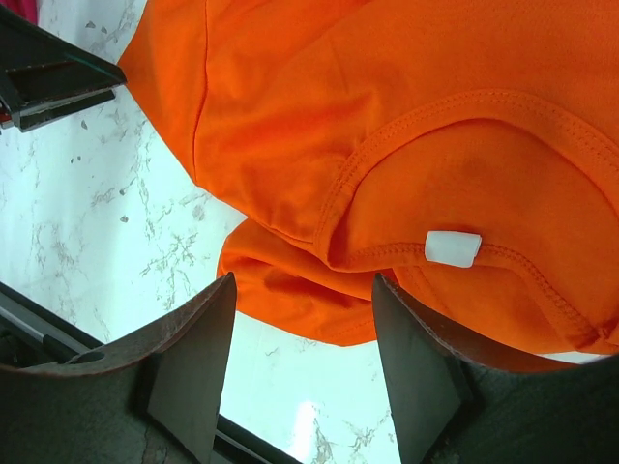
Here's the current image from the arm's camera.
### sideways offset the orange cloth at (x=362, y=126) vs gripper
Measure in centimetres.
3.4 cm right.

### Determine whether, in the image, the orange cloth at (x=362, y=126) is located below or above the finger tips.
Above.

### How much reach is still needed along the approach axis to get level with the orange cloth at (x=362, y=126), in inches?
Around 4.1 in.

